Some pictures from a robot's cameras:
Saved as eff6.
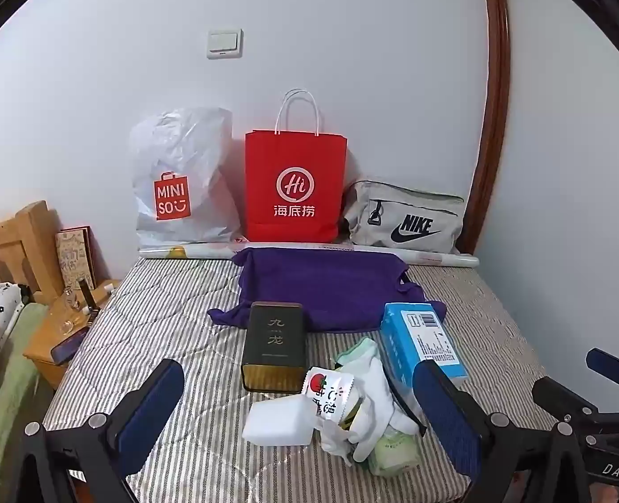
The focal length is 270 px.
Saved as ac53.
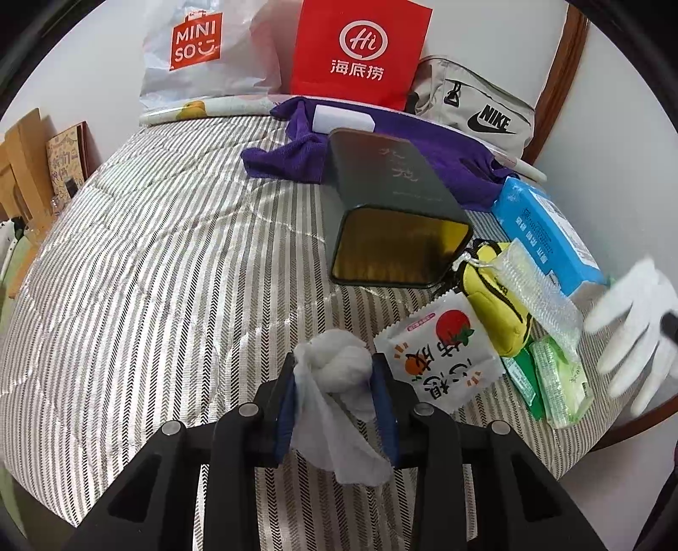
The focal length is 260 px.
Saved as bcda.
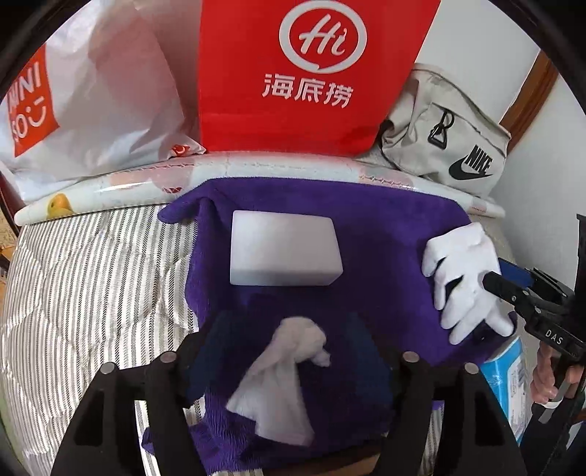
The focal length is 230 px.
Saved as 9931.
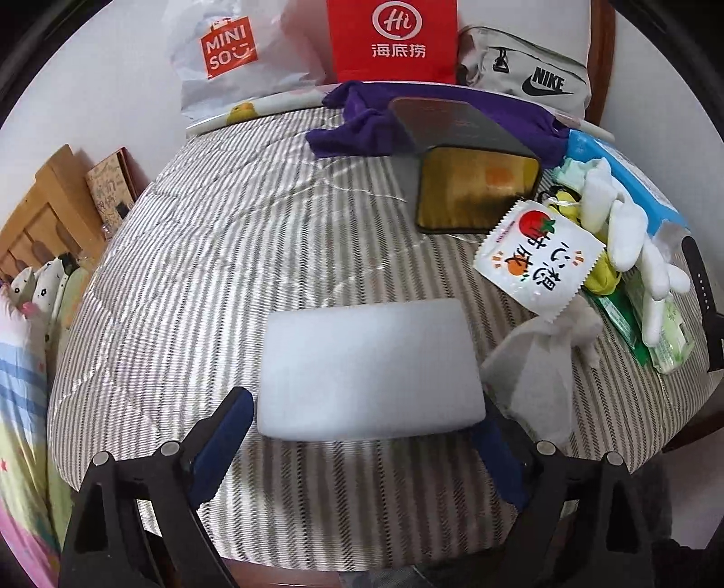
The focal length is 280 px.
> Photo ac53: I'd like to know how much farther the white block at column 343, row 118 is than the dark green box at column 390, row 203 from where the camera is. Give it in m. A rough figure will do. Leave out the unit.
0.16
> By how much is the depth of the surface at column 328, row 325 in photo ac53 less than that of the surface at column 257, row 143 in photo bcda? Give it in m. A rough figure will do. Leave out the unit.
0.09
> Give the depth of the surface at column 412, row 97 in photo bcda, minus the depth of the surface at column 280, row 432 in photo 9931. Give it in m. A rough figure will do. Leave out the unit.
0.13
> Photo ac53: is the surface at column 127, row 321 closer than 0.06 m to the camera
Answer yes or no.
No
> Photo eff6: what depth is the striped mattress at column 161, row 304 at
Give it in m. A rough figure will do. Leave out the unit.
0.46
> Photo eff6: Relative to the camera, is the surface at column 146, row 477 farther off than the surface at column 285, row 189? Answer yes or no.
No
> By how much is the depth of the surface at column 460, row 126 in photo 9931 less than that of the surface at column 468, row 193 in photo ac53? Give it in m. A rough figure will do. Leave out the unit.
0.12
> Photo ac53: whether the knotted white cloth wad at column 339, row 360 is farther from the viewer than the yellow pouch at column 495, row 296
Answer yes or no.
No
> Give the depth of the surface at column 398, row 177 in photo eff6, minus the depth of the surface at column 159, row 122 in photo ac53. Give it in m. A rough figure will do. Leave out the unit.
0.48
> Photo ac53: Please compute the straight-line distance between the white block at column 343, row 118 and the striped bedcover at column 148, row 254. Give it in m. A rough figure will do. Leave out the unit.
0.28
